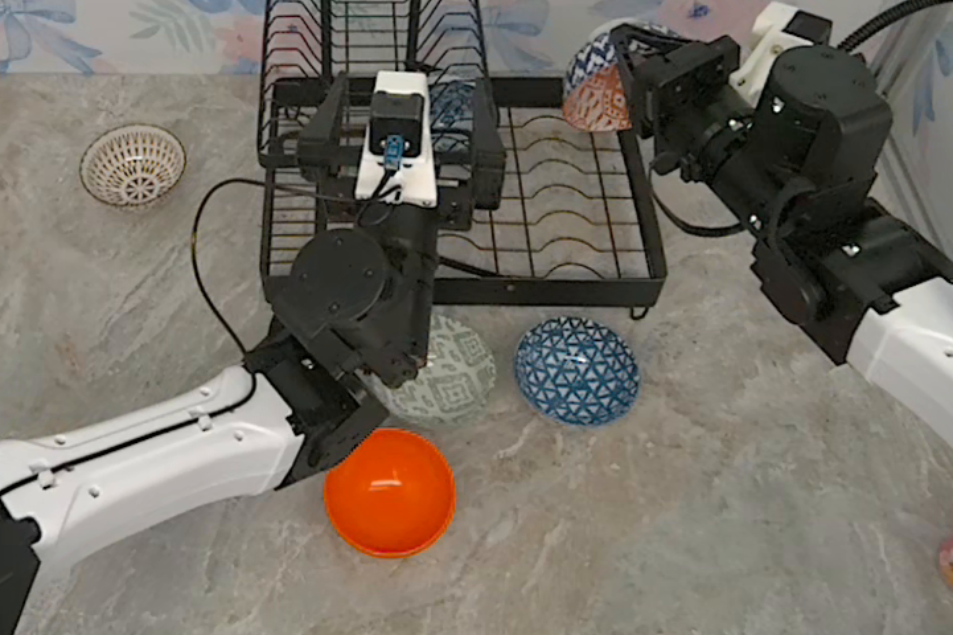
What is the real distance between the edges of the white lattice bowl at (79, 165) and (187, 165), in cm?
11.7
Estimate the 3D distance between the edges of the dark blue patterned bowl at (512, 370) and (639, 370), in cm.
11.9
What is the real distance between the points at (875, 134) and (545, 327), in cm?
45.0
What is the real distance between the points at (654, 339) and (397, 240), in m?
0.484
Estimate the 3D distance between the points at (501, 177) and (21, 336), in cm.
58.3
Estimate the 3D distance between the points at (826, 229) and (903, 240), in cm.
4.5
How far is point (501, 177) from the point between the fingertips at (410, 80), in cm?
10.1
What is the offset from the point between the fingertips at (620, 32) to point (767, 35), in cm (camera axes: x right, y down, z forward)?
8.6, 1.1, -6.1
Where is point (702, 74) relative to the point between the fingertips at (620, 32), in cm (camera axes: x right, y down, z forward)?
2.9, 4.2, -9.3
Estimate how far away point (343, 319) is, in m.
0.538
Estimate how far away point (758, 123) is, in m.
0.587
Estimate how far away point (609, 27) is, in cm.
120.1
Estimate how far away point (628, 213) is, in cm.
108.5
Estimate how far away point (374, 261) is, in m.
0.545
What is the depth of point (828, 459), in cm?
92.3
